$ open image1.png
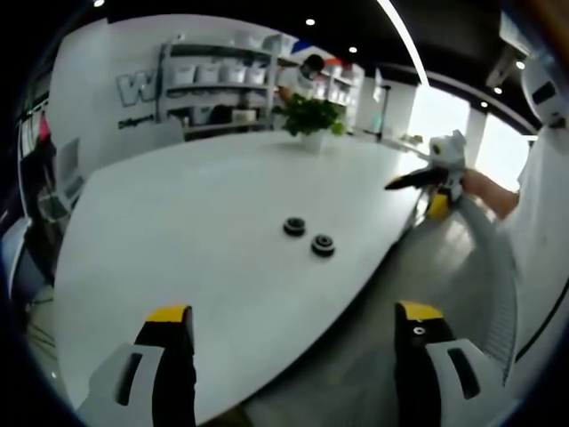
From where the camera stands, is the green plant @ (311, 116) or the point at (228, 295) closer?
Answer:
The point at (228, 295) is closer to the camera.
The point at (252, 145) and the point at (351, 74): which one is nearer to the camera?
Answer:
That's the point at (252, 145).
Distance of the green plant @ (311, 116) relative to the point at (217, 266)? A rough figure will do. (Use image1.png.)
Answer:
About 82cm, straight-line.
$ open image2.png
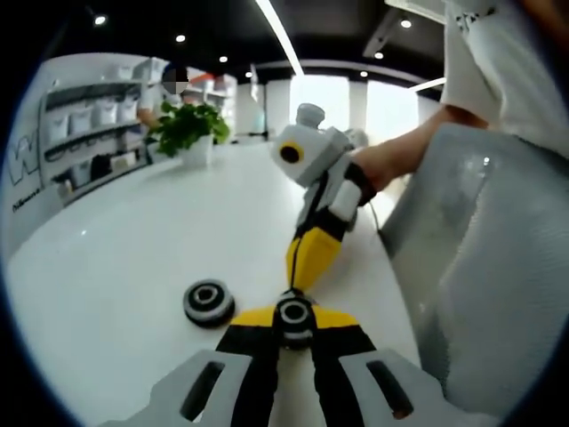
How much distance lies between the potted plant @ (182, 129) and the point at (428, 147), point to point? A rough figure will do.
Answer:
Just about 75cm.
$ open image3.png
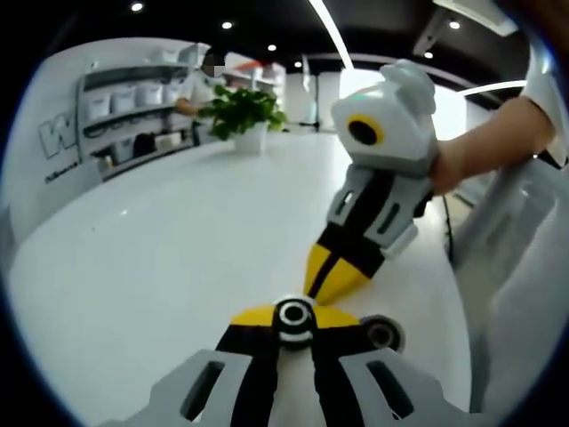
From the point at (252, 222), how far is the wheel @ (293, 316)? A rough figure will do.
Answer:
My estimate is 16cm.
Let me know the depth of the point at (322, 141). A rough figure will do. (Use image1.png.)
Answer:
About 95cm from the camera.
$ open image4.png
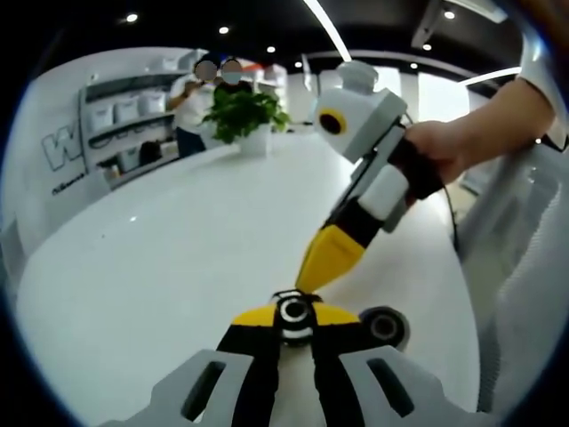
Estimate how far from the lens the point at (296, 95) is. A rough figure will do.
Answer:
442cm, roughly.
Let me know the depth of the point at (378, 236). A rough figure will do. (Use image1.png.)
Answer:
Approximately 39cm.
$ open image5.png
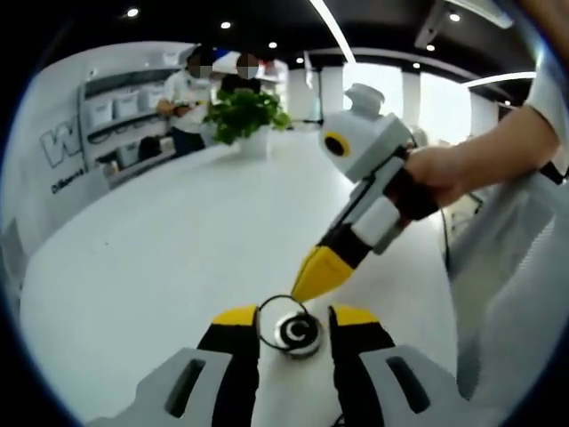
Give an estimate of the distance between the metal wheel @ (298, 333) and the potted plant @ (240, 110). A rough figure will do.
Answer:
I get 70cm.
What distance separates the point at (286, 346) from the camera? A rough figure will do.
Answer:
About 12cm.
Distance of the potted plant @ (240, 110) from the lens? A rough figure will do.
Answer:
Estimated at 60cm.
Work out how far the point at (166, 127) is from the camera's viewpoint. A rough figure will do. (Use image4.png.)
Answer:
Roughly 208cm.
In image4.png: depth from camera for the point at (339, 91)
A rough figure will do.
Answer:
Looks like 12cm.
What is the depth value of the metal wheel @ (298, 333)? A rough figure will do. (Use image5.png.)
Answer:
I'd say 13cm.
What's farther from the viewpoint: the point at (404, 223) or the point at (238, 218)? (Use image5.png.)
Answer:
The farther one is the point at (238, 218).
